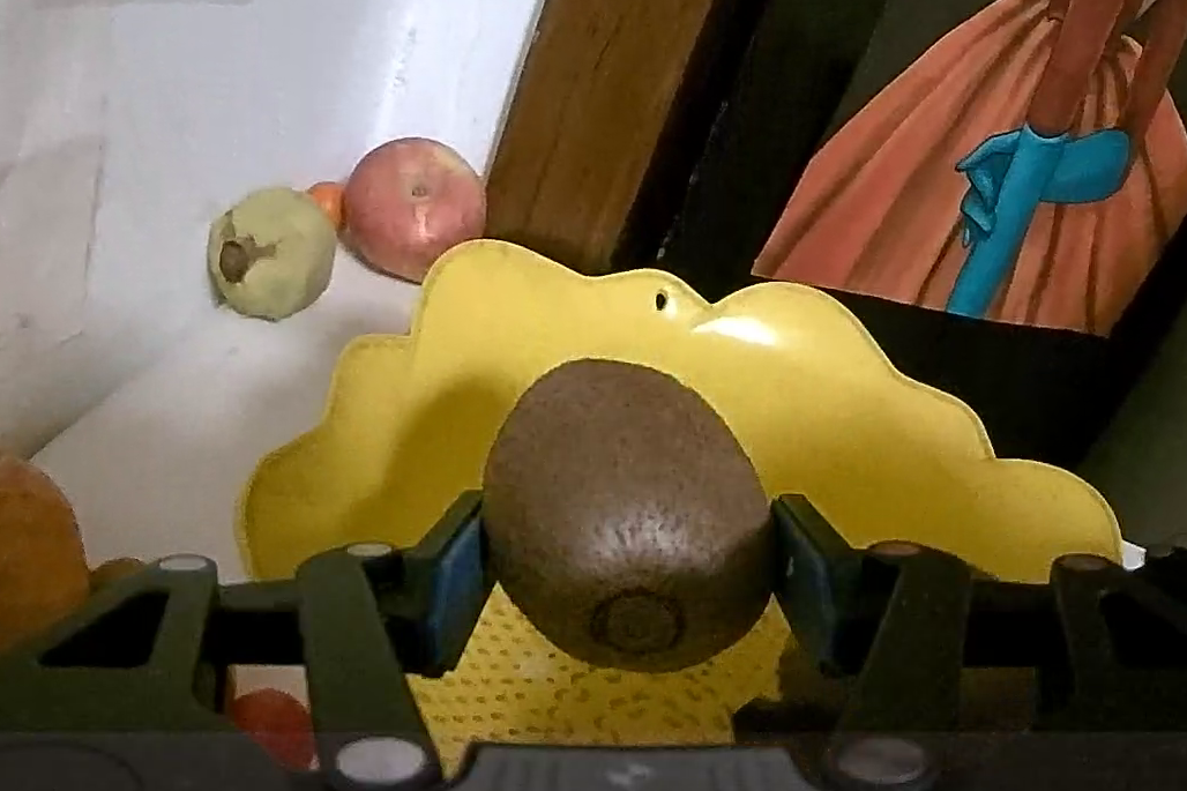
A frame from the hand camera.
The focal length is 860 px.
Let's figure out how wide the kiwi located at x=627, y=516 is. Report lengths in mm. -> I'd estimate 45 millimetres.
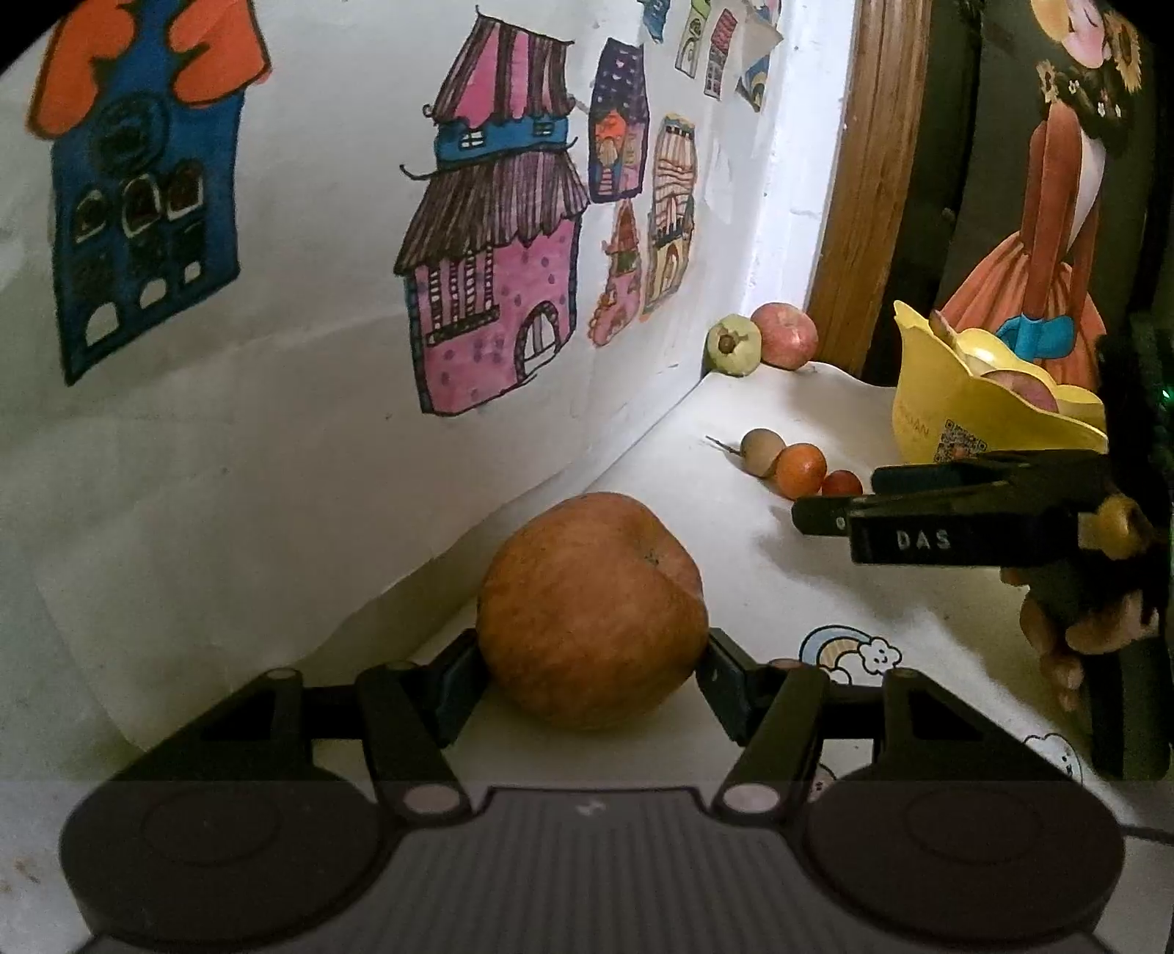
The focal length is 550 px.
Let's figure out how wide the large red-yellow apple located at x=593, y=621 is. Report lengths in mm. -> I'd estimate 58 millimetres.
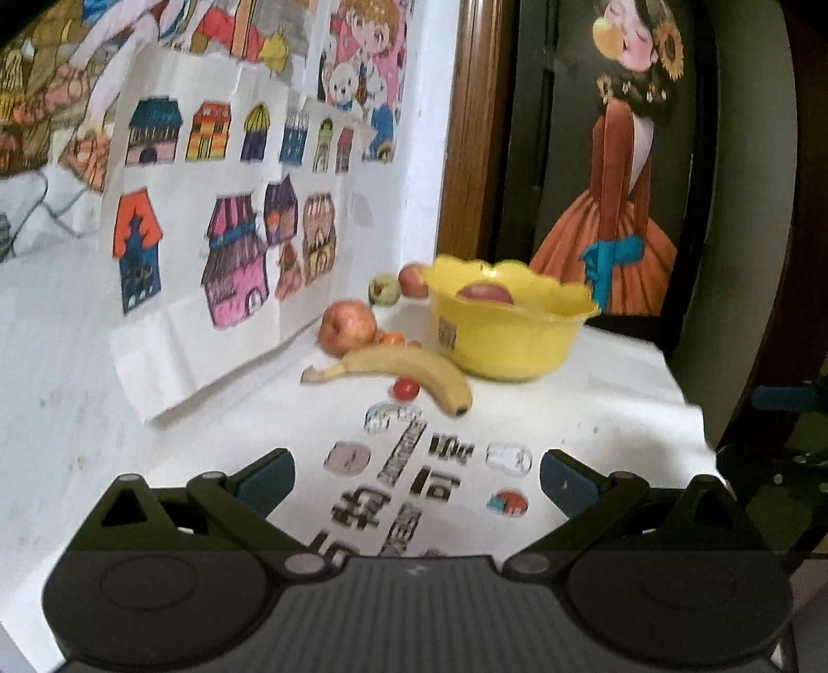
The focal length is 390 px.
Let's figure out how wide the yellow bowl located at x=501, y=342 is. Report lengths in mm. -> I'd estimate 163 millimetres.
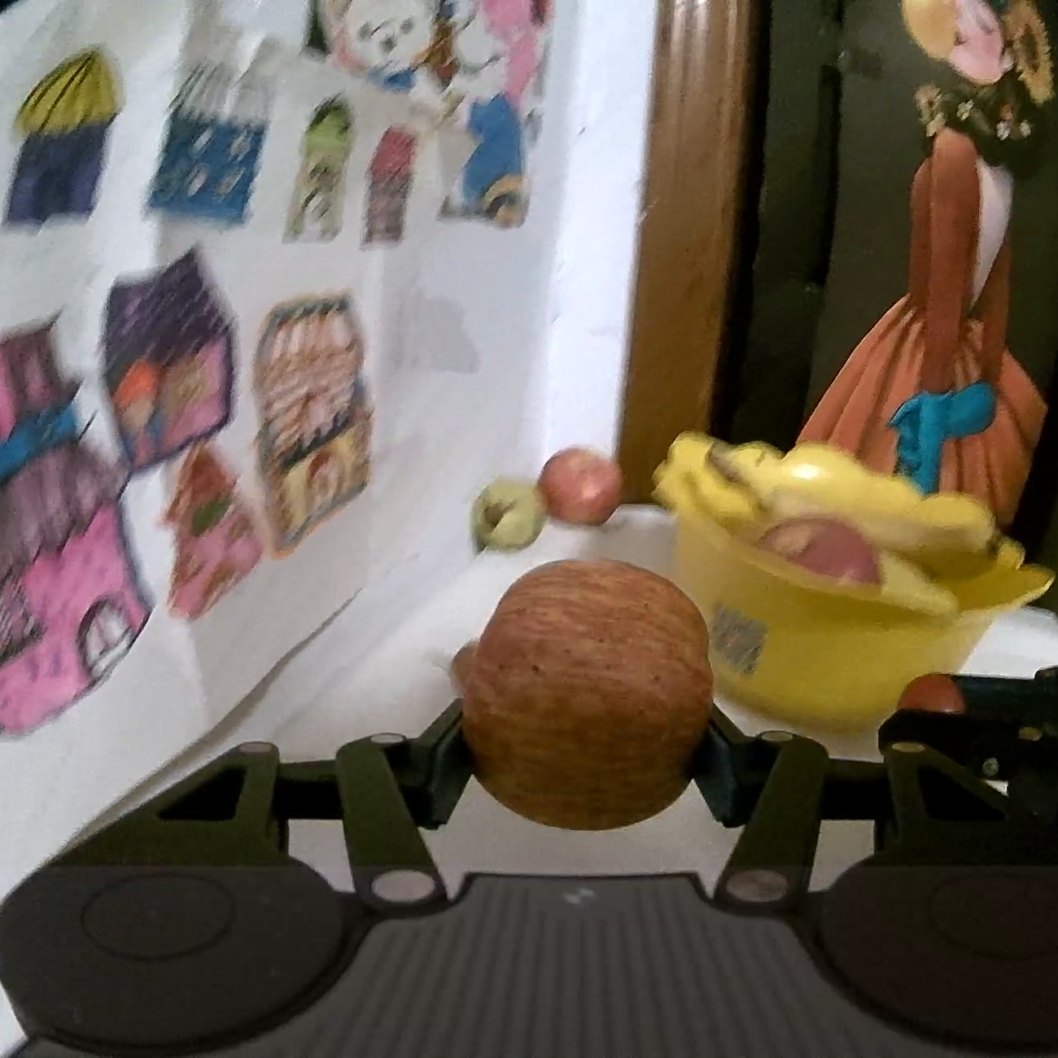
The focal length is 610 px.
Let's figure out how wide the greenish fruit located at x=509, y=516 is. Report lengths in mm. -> I'd estimate 55 millimetres.
